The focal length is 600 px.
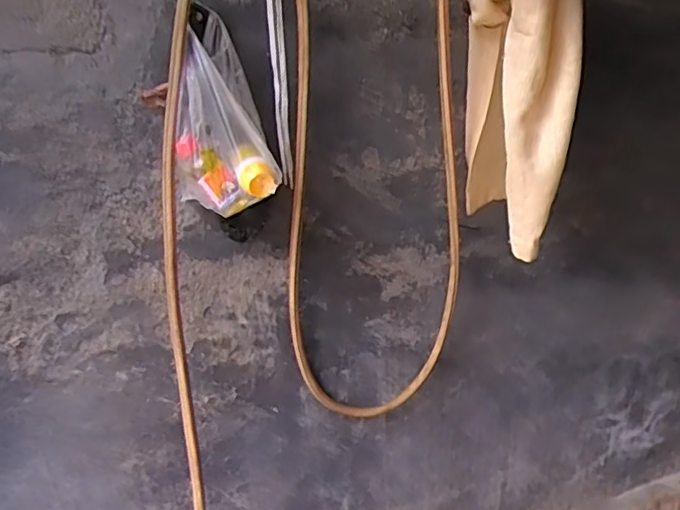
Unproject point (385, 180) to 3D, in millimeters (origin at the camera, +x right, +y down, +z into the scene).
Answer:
(84, -137, 1117)

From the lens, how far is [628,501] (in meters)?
1.726

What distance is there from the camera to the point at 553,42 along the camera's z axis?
37.04 inches

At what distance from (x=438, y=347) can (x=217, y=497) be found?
21.55 inches

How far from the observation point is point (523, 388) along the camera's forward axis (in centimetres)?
146.0

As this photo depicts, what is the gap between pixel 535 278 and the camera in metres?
1.347

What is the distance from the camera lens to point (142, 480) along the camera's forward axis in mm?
1142

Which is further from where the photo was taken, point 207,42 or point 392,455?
point 392,455

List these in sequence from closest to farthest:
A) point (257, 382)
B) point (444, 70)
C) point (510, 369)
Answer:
point (444, 70) → point (257, 382) → point (510, 369)

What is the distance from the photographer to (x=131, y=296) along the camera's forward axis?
3.317ft

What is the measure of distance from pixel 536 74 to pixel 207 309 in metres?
0.676

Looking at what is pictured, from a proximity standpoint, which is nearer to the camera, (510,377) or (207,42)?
(207,42)

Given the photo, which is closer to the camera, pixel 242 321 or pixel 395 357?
pixel 242 321

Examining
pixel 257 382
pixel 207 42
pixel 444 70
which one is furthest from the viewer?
pixel 257 382

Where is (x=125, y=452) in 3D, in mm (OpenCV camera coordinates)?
(-399, 368, 1109)

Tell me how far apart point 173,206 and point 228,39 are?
10.48 inches

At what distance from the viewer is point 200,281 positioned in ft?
3.430

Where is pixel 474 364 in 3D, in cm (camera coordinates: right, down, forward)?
(30.4, 24.8, 136.4)

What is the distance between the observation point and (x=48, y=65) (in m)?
0.845

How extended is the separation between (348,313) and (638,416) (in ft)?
3.184

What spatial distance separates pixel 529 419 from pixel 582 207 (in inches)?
21.37

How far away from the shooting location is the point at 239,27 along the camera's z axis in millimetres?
911

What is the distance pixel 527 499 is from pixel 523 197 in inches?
36.99
